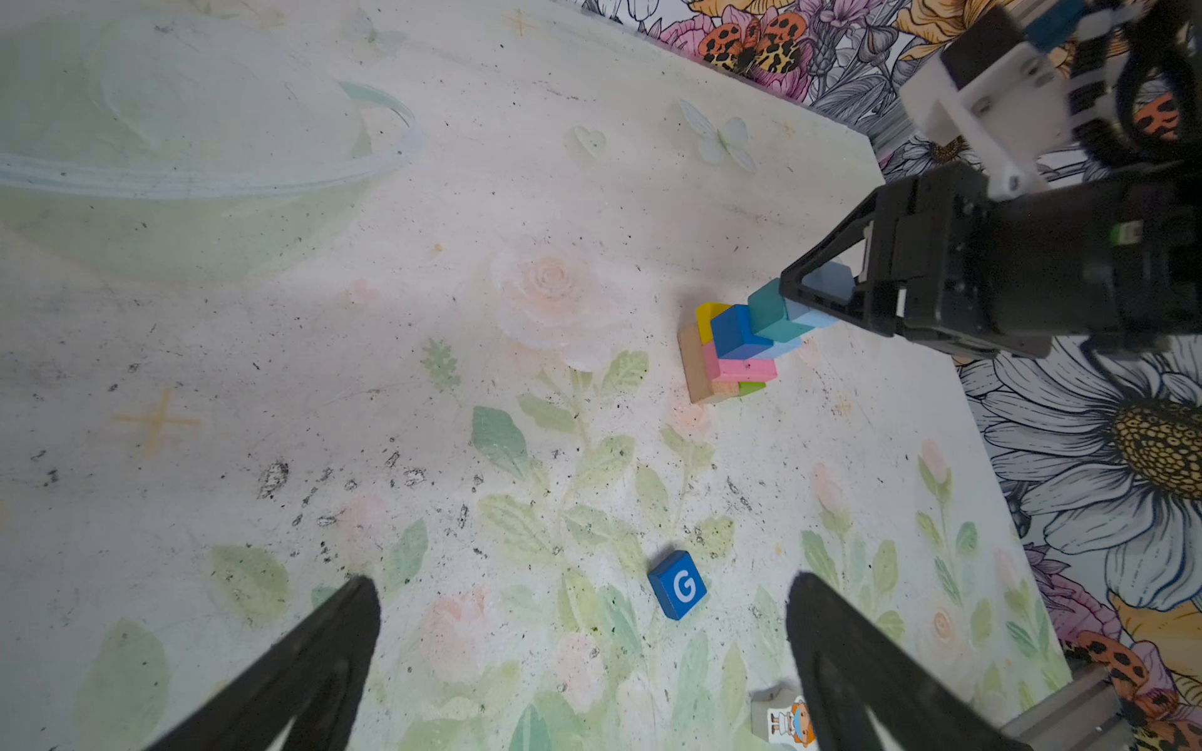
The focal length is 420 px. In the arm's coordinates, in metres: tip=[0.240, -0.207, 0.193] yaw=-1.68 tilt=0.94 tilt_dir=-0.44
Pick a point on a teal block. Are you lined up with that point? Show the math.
Teal block: pixel (774, 326)
Going straight down, the gripper lands at: (454, 577)
Gap right in the image: about 0.182 m
Gap up in the image: about 0.144 m
Image right, in the arm's axes = (cos(yaw), sin(yaw)) = (cos(-1.68), sin(-1.68)) = (-0.109, -0.994)
Image up, in the arm's axes = (-sin(yaw), cos(yaw)) = (0.994, -0.109)
Move = gap right * image right + gap up * image up = 0.182 * (-0.109, -0.994) + 0.144 * (0.994, -0.109) = (0.123, -0.197) m
Goal = tip + move = (0.240, -0.207) + (0.123, -0.197) = (0.363, -0.404) m
Distance to move = sqrt(0.123^2 + (-0.197)^2) = 0.232 m
Lined up (within 0.02 m)? 0.232 >= 0.02, so no
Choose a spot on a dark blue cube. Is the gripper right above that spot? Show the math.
Dark blue cube: pixel (678, 585)
Going straight down, the gripper lands at: (454, 577)
Gap right in the image: about 0.145 m
Gap up in the image: about -0.008 m
Image right, in the arm's axes = (cos(yaw), sin(yaw)) = (cos(-1.68), sin(-1.68)) = (-0.109, -0.994)
Image up, in the arm's axes = (-sin(yaw), cos(yaw)) = (0.994, -0.109)
Move = gap right * image right + gap up * image up = 0.145 * (-0.109, -0.994) + (-0.008) * (0.994, -0.109) = (-0.024, -0.143) m
Goal = tip + move = (0.240, -0.207) + (-0.024, -0.143) = (0.216, -0.350) m
Distance to move = sqrt((-0.024)^2 + (-0.143)^2) = 0.145 m
Lined up (within 0.02 m)? 0.145 >= 0.02, so no
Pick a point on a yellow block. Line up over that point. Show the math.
Yellow block: pixel (711, 308)
Going straight down, the gripper lands at: (454, 577)
Gap right in the image: about 0.173 m
Gap up in the image: about 0.179 m
Image right, in the arm's axes = (cos(yaw), sin(yaw)) = (cos(-1.68), sin(-1.68)) = (-0.109, -0.994)
Image up, in the arm's axes = (-sin(yaw), cos(yaw)) = (0.994, -0.109)
Move = gap right * image right + gap up * image up = 0.173 * (-0.109, -0.994) + 0.179 * (0.994, -0.109) = (0.159, -0.191) m
Goal = tip + move = (0.240, -0.207) + (0.159, -0.191) = (0.399, -0.398) m
Distance to move = sqrt(0.159^2 + (-0.191)^2) = 0.249 m
Lined up before moving (within 0.02 m)? 0.249 >= 0.02, so no
